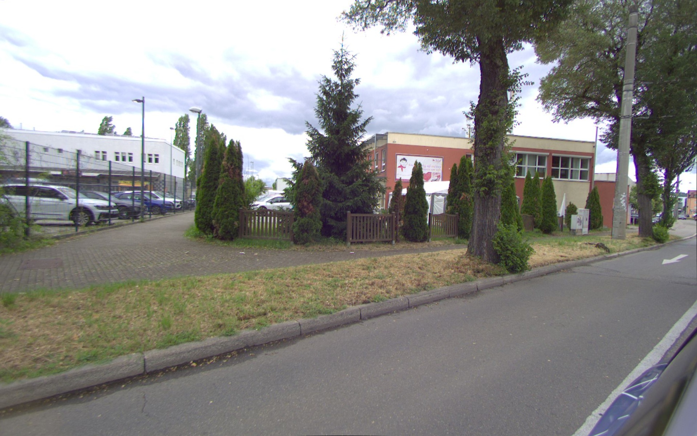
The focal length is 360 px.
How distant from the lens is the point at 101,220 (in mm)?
15034

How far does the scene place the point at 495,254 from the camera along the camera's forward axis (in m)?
8.43

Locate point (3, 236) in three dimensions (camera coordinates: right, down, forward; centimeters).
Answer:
(-809, 52, 857)

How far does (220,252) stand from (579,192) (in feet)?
99.3

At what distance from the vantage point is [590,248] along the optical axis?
41.8 feet

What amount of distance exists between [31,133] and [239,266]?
68.8 meters

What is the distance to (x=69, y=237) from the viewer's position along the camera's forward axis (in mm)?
11272

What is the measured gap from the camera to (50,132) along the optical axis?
5716 centimetres

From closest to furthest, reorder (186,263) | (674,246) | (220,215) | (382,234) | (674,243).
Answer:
(186,263) → (220,215) → (382,234) → (674,246) → (674,243)

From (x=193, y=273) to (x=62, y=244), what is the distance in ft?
18.5

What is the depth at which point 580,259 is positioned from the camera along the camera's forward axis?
10950 mm

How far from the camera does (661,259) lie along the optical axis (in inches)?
492

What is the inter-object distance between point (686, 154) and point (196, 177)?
30.1m

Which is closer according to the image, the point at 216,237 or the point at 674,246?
the point at 216,237

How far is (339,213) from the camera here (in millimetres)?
12608

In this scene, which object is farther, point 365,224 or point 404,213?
point 404,213

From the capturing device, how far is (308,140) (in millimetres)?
13416

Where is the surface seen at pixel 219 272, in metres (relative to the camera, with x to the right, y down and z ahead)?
(-2.52, 1.13, 7.27)

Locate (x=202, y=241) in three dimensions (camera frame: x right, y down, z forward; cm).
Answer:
(-473, 89, 1202)

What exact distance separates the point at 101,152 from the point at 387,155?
53.0 metres

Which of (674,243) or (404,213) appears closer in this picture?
(404,213)

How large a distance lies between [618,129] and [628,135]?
250 centimetres

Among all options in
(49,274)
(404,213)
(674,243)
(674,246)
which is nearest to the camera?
(49,274)
